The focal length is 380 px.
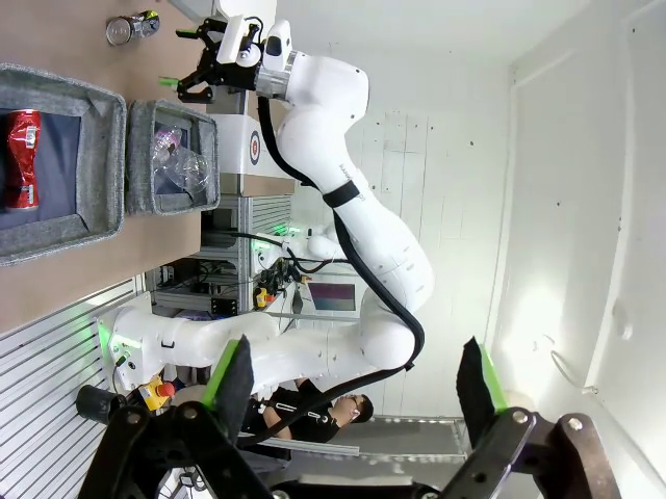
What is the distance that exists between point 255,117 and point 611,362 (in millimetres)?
2260

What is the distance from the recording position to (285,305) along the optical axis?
2494 millimetres

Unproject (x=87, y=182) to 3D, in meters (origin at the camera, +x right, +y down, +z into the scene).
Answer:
(-0.399, -0.116, 0.506)

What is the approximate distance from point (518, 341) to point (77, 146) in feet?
10.071

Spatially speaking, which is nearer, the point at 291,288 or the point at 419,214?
the point at 291,288

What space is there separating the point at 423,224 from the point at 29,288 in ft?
10.599

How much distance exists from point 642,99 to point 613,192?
0.550 metres

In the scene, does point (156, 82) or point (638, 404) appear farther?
point (638, 404)

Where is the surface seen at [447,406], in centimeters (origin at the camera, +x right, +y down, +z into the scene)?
(115.3, 159.0, 363.1)

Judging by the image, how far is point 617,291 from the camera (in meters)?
1.584

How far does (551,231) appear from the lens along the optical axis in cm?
239.8

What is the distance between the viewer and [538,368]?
236.1 centimetres

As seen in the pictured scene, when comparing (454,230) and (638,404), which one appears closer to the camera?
(638,404)

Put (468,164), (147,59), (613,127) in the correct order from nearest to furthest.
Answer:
(147,59), (613,127), (468,164)

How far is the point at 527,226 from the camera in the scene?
281.5cm

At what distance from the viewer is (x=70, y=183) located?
473 mm

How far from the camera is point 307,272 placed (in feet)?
8.437

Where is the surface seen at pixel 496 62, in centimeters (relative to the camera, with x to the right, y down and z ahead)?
(148.7, -179.7, 300.7)

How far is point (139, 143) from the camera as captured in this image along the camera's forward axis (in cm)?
59.5

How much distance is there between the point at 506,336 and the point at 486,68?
2471mm

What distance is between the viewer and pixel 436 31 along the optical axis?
2.662 meters

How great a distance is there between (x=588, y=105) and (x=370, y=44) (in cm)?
203.4

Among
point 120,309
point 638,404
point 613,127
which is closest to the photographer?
point 120,309
